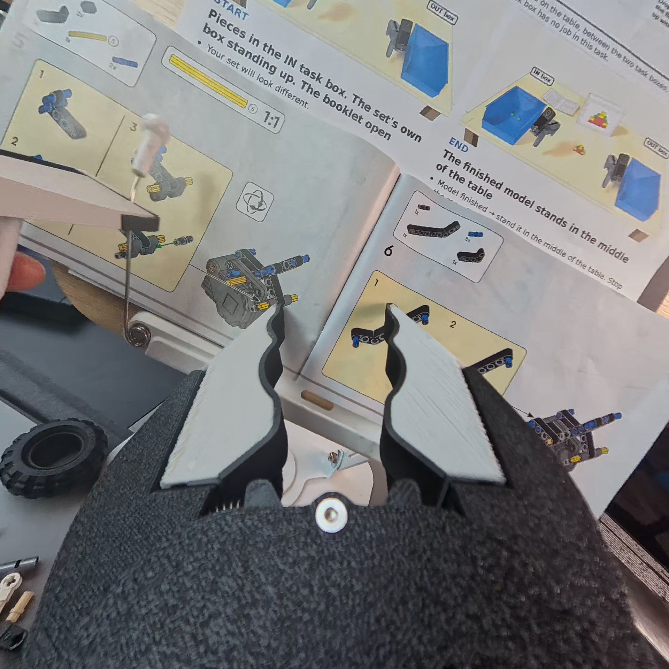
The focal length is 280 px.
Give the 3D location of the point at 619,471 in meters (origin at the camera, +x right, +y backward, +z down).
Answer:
(0.153, -0.150, 0.073)

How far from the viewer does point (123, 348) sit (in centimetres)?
31.8

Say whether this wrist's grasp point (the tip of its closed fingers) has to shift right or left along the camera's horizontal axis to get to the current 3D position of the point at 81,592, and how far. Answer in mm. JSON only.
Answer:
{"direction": "left", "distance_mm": 41}

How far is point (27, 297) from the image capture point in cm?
28.8

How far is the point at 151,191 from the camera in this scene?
14.1 centimetres

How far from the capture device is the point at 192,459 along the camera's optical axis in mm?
65

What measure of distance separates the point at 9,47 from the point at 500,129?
0.238 metres

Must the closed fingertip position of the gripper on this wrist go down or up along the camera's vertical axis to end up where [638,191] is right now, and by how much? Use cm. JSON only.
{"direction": "up", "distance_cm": 5.8}

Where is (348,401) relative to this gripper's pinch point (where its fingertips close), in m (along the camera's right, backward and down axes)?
(0.008, 0.002, 0.050)

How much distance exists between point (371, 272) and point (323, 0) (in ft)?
0.453

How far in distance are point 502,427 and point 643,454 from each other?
14.7cm

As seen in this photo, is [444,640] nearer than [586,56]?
Yes

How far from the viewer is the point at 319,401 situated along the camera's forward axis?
0.149 m

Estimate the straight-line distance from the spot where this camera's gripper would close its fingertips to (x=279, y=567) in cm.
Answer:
12.0

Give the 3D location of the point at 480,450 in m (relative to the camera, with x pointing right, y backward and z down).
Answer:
(0.035, -0.067, 0.028)

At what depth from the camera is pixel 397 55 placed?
14.2 cm

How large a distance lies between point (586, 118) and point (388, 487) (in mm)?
319

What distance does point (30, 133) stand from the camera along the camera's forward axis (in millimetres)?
135

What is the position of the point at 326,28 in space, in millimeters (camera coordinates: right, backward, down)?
(-4, -142, -155)

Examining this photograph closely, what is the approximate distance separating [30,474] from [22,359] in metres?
0.139

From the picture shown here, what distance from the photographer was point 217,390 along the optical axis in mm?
84

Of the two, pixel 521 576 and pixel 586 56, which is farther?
pixel 586 56

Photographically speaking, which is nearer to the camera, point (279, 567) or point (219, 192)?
point (279, 567)

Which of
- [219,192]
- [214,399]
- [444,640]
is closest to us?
[444,640]

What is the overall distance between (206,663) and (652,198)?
236 millimetres

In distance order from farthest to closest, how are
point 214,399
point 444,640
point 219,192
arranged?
point 219,192 > point 214,399 > point 444,640

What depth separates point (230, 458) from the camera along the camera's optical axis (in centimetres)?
6.5
